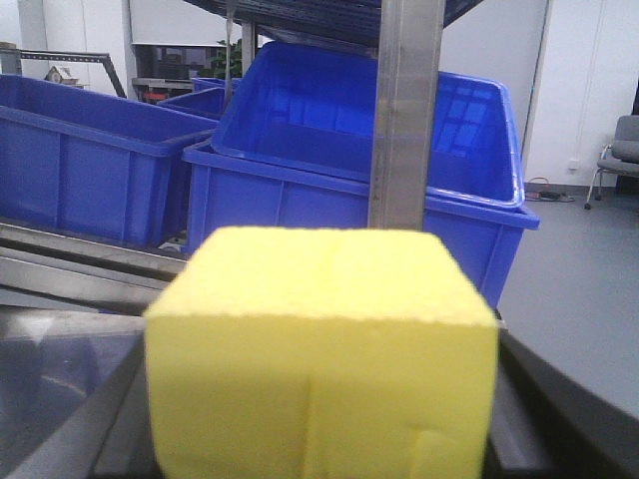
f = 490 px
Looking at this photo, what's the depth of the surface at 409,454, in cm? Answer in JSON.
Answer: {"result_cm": 7.6}
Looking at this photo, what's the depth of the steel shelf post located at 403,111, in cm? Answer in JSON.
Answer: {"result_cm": 45.2}
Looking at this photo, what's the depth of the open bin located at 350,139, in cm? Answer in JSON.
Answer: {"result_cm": 94.8}
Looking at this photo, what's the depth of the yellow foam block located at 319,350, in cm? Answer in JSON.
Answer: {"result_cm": 7.1}
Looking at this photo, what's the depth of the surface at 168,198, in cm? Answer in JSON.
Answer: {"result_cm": 70.3}
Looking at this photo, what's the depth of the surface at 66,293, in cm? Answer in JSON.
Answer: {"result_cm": 64.9}
